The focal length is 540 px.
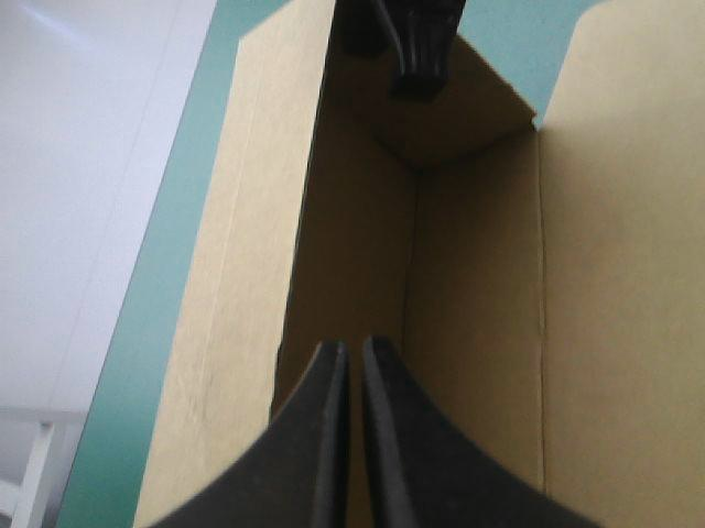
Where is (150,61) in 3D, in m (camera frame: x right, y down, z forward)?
(-0.602, -0.538, 1.674)

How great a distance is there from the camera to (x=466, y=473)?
0.068 m

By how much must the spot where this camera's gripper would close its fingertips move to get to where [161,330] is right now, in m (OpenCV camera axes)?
(-0.198, 0.067, 0.456)

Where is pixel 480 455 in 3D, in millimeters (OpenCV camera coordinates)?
(18, 29, 74)

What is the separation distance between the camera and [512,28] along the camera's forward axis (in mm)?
435

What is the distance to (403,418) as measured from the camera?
83 millimetres

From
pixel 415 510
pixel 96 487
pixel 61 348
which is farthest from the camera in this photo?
pixel 61 348

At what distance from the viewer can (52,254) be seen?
143.1cm

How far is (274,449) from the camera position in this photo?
7.6 cm

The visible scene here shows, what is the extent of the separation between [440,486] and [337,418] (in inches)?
0.97

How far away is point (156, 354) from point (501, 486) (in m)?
0.553

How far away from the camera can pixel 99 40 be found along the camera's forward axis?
64.81 inches

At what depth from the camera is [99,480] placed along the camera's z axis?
0.555m

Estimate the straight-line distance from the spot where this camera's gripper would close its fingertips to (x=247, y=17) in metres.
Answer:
0.656

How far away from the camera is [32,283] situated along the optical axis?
4.596 ft

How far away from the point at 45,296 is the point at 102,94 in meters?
0.603

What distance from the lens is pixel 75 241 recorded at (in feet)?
4.791

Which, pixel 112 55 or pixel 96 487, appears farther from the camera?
pixel 112 55

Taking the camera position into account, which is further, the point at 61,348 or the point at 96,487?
the point at 61,348

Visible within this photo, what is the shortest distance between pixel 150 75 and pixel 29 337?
81.8 centimetres

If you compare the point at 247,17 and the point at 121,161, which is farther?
the point at 121,161

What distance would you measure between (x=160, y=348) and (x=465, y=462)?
21.47 inches

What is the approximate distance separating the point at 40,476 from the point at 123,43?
121.0 cm

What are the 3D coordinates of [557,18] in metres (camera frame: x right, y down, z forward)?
(0.157, -0.164, 0.412)

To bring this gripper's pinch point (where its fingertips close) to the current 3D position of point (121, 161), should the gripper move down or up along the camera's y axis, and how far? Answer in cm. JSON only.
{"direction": "up", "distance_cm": 24.8}

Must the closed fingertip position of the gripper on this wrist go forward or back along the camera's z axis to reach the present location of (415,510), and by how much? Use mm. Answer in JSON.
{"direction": "back", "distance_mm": 60}

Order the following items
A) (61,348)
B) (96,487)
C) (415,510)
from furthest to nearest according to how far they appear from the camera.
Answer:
(61,348)
(96,487)
(415,510)
